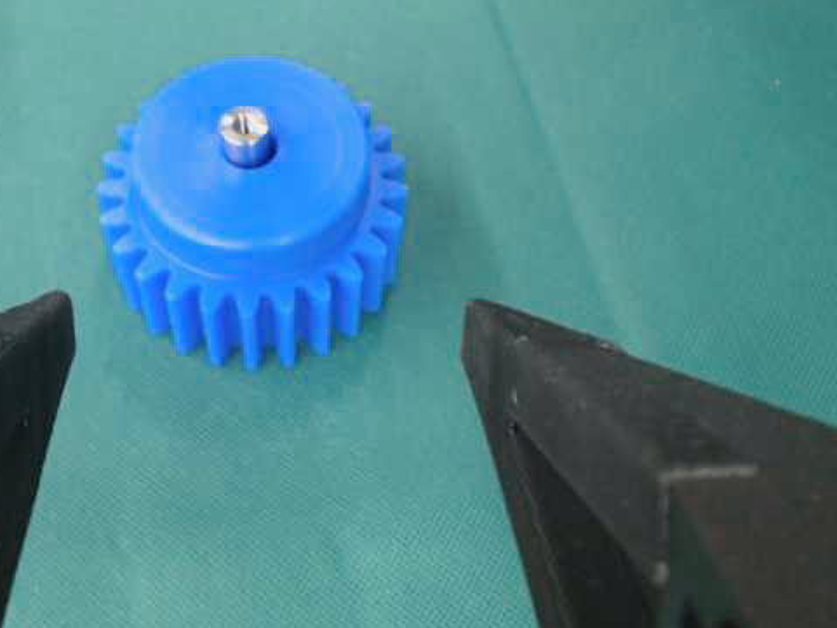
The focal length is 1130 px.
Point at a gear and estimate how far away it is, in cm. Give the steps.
Pixel: (254, 204)
Edges: (253, 58), (253, 367)
Size in pixels = 367 − 58 = 309 px
Real size ≈ 8.0 cm
Depth = focal length × real size ÷ size in pixels = 1130 × 8.0 ÷ 309 = 29.3 cm
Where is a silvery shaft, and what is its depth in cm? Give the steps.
Pixel: (242, 124)
Edges: (238, 106), (256, 168)
Size in pixels = √((256 − 238)² + (168 − 106)²) = 65 px
Real size ≈ 1.6 cm
Depth = focal length × real size ÷ size in pixels = 1130 × 1.6 ÷ 65 = 27.8 cm
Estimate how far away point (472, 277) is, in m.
0.308
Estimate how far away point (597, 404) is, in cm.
11.0
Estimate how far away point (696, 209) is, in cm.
31.7
